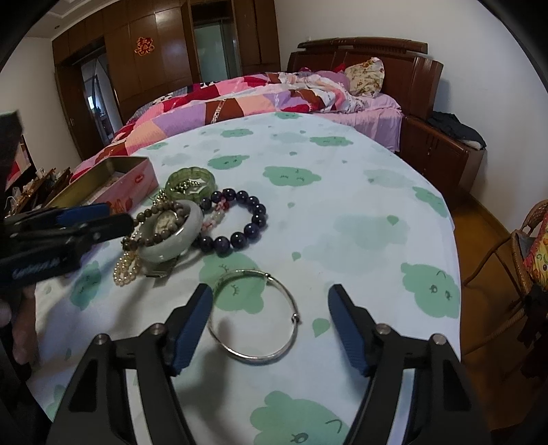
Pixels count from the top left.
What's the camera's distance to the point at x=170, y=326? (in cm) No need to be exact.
7
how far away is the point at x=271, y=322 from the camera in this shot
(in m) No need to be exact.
0.12
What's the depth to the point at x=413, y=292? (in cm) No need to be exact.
11
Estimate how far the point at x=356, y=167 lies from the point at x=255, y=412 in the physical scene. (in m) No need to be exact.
0.27
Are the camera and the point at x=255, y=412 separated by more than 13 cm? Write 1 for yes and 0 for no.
0
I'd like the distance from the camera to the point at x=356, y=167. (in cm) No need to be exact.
24
